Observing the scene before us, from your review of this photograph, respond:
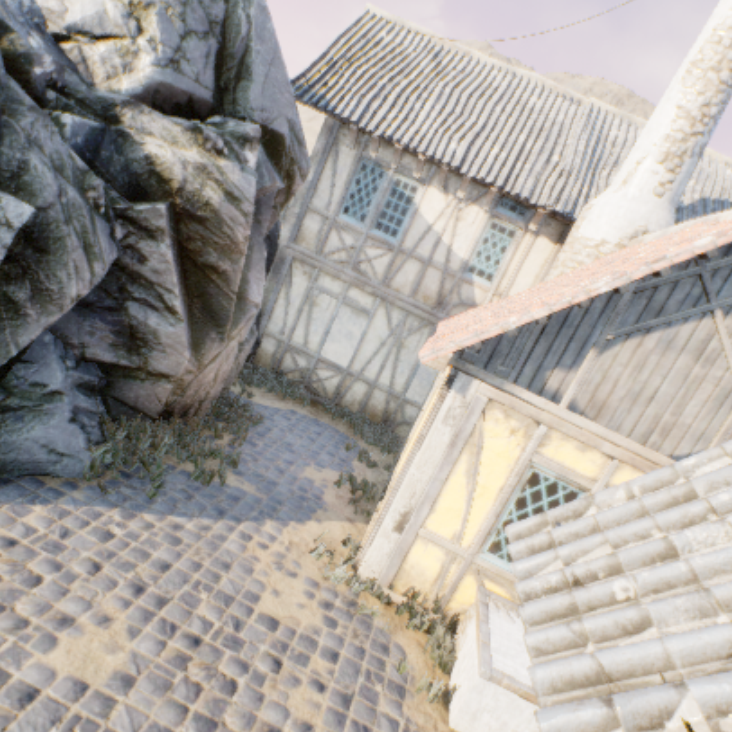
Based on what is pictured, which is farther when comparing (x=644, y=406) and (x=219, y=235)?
(x=219, y=235)

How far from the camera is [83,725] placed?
12.8 ft

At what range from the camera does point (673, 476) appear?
2462 millimetres

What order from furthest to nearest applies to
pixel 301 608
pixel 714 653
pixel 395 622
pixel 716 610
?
pixel 395 622, pixel 301 608, pixel 716 610, pixel 714 653

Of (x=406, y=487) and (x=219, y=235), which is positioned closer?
(x=406, y=487)

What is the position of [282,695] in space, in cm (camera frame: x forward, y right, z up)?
(493, -76, -297)

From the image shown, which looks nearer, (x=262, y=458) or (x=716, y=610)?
(x=716, y=610)

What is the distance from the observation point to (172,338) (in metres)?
8.14

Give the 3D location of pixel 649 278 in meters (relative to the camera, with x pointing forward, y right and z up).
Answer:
(6.18, 2.95, 0.88)

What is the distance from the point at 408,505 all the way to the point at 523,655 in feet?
6.72

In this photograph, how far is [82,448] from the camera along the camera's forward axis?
6887mm

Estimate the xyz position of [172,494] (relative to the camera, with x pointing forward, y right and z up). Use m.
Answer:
(7.24, -2.50, -1.68)

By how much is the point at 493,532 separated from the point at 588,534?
4640mm

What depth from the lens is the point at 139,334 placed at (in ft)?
26.4

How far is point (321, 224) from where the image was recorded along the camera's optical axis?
42.8 ft

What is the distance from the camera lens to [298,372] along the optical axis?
13604 mm

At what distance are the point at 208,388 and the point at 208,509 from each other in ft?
8.76

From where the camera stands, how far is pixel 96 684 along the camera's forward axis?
14.0ft

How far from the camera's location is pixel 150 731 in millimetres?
4077

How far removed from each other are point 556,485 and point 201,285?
5781 millimetres

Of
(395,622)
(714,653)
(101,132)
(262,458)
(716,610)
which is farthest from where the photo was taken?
(262,458)

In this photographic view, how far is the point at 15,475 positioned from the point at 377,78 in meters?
11.0

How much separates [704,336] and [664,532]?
188 inches
